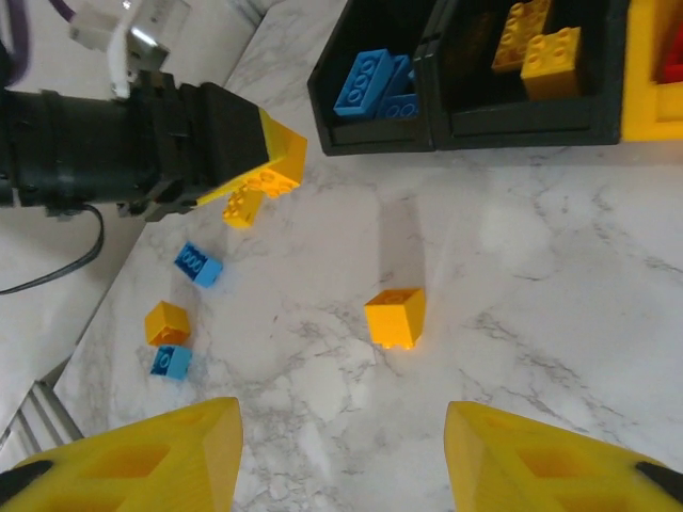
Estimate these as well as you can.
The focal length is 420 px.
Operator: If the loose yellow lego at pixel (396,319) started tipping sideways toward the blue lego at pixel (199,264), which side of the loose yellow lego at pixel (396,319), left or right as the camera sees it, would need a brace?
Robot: left
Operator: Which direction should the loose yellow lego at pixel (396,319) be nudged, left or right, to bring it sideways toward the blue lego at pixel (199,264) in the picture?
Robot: left
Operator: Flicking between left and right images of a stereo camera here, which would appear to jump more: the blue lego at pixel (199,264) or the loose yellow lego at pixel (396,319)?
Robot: the loose yellow lego
